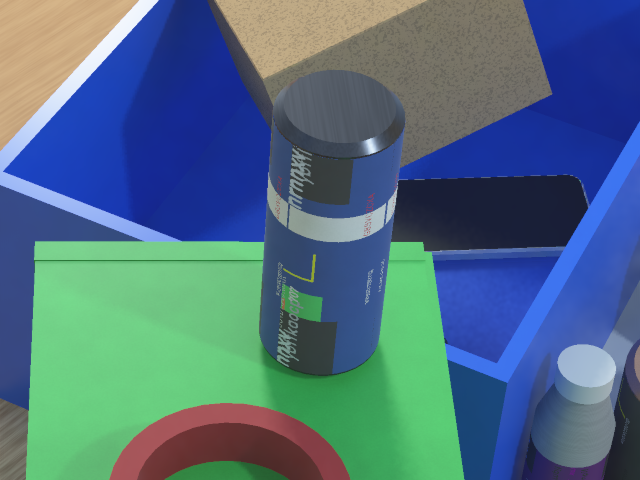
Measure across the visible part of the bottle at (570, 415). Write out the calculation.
Physical size: about 4.1 cm
Edges: (536, 408), (614, 424)
Size in the image = sqrt((614 - 536)^2 + (424 - 408)^2) = 80 px
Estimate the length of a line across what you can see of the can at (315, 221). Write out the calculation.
Physical size: about 5.2 cm
Edges: (266, 218), (392, 227)
Size in the image = sqrt((392 - 266)^2 + (227 - 218)^2) = 126 px
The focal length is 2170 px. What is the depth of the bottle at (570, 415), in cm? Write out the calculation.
Depth = focal length * physical size / size in the image = 2170 * 4.1 / 80 = 111.2 cm
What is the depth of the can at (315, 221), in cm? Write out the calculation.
Depth = focal length * physical size / size in the image = 2170 * 5.2 / 126 = 89.6 cm
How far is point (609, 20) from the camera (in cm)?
138.8
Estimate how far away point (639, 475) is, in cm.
116.7
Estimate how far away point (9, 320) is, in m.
1.201
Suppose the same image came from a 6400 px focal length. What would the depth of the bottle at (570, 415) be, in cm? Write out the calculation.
Depth = focal length * physical size / size in the image = 6400 * 4.1 / 80 = 328.0 cm
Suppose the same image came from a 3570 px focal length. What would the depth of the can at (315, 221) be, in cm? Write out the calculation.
Depth = focal length * physical size / size in the image = 3570 * 5.2 / 126 = 147.3 cm
